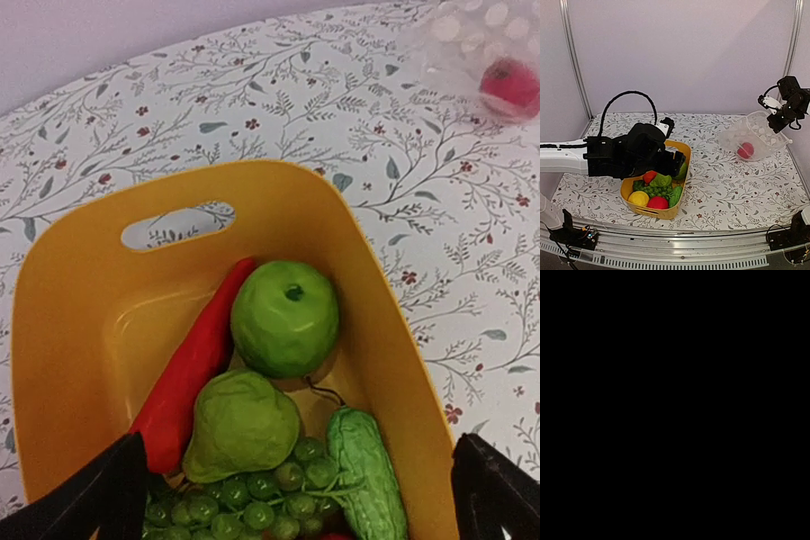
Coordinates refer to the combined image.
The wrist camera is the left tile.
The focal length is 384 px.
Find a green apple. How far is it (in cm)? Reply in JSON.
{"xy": [285, 318], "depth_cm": 22.9}
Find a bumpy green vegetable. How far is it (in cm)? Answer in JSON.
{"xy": [368, 478], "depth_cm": 21.4}
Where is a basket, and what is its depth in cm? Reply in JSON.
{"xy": [224, 175], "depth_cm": 23.1}
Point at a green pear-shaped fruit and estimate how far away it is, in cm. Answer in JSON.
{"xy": [241, 426], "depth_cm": 20.0}
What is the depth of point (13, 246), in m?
0.327
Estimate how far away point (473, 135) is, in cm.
41.4
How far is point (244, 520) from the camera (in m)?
0.199
